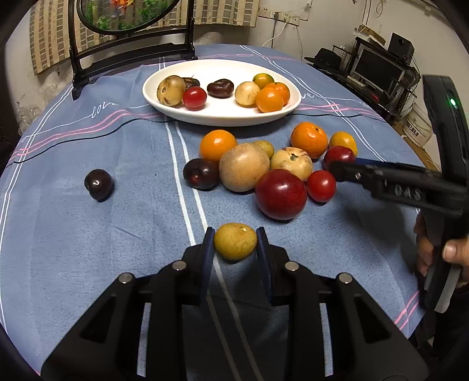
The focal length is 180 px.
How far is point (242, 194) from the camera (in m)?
0.161
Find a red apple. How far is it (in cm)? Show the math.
Pixel: (280, 193)
Edge pixels: (264, 213), (296, 176)
Span in the image = sqrt((296 - 264)^2 + (213 - 176)^2) = 49 px
Real span ≈ 3.7 cm
Depth = focal length * real span / span in the image = 180 * 3.7 / 49 = 13.6 cm
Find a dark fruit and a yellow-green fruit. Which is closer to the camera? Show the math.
Dark fruit: pixel (201, 172), depth ≈ 14.7 cm
Yellow-green fruit: pixel (235, 240), depth ≈ 10.5 cm
Depths: 10.5 < 14.7
Closer to the camera: yellow-green fruit
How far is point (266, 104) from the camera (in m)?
0.221
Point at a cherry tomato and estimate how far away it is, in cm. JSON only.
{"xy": [194, 98], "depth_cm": 21.0}
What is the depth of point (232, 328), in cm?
9.2
